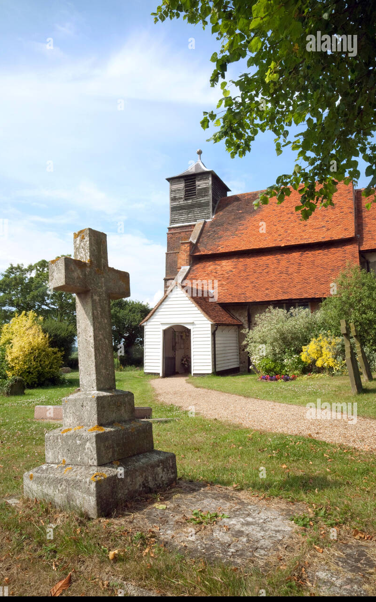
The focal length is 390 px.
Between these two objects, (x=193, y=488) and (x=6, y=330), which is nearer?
(x=193, y=488)

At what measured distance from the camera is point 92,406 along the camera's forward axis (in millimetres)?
3836

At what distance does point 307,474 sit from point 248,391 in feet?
26.4

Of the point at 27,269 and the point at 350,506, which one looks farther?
the point at 27,269

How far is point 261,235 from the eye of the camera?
22717mm

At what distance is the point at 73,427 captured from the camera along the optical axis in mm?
3891

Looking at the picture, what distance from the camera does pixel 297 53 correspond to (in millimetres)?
4333

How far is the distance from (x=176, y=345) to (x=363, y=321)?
1104 centimetres

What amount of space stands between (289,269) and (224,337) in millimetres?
5006

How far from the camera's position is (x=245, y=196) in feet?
88.8

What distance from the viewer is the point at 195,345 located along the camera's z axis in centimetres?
1889

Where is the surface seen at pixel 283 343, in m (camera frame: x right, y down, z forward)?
(4.24, 1.91, 17.35)

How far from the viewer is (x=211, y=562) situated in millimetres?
2665

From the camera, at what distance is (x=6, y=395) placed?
14425 mm

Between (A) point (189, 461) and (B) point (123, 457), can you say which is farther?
(A) point (189, 461)

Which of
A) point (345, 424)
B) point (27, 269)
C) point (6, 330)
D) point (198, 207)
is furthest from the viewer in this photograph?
point (27, 269)

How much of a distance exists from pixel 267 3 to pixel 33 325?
17998mm

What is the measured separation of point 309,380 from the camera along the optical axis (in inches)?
574

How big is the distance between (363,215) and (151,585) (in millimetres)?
22516

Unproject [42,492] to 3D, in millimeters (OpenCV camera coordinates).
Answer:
(-1359, 1800, 3649)

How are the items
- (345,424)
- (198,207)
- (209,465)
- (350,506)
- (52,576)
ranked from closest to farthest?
(52,576), (350,506), (209,465), (345,424), (198,207)

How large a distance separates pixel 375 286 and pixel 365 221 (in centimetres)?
667

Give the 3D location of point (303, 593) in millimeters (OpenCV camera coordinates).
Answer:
(696, 1767, 2316)
